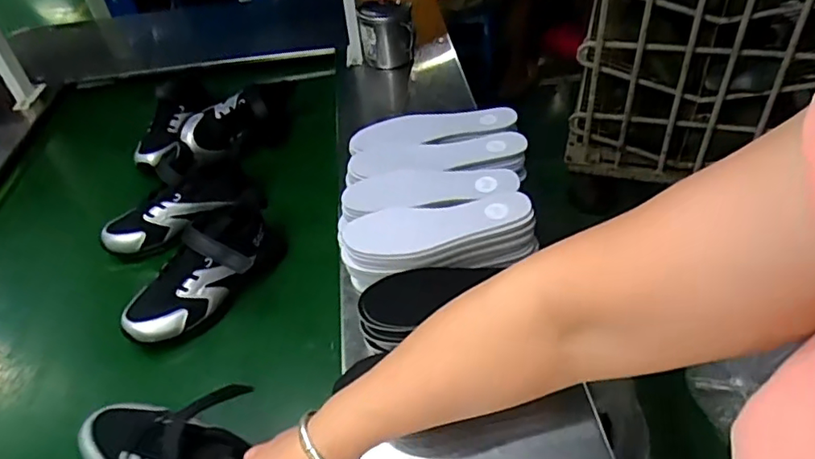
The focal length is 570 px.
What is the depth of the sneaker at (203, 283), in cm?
68.7
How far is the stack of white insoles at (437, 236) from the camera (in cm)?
64.7
